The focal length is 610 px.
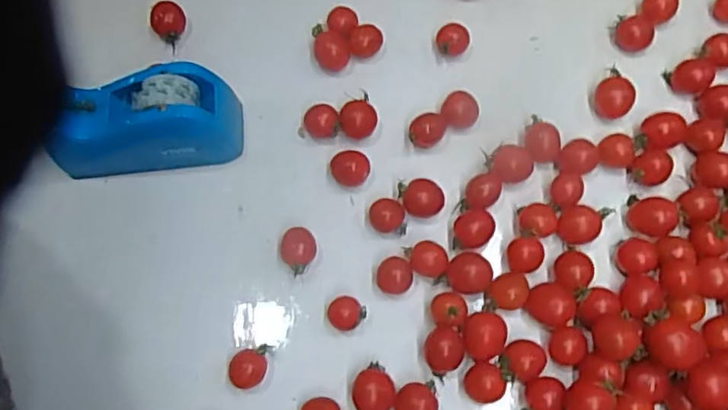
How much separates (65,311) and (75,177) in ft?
0.356

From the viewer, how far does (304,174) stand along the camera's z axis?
0.495 metres

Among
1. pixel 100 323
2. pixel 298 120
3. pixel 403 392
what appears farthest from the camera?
pixel 298 120

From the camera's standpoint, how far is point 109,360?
0.450 m

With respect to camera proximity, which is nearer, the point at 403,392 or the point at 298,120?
the point at 403,392

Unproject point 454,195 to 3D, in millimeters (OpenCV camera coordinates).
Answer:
(71, -8, 479)

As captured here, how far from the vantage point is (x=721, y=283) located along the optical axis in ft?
1.400

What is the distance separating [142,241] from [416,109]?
0.244 meters

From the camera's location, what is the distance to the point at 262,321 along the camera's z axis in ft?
1.489

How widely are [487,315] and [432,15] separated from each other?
26.9 cm

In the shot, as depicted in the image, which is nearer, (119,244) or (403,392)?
(403,392)

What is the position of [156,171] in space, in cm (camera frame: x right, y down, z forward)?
(-17.1, -2.7, 50.0)

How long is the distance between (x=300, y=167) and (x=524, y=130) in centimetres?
18.3

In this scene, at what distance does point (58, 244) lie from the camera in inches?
19.00

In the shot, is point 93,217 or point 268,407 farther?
point 93,217

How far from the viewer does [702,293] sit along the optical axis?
426mm

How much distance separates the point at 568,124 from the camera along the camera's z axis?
0.494 m

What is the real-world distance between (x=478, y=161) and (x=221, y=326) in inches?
9.29

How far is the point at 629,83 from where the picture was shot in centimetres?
48.1

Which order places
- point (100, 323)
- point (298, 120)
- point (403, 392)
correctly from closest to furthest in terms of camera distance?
point (403, 392) < point (100, 323) < point (298, 120)

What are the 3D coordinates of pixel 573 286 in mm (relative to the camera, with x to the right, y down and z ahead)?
(148, 58, 430)

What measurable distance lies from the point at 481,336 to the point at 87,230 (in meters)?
0.317

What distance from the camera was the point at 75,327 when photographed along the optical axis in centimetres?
46.0
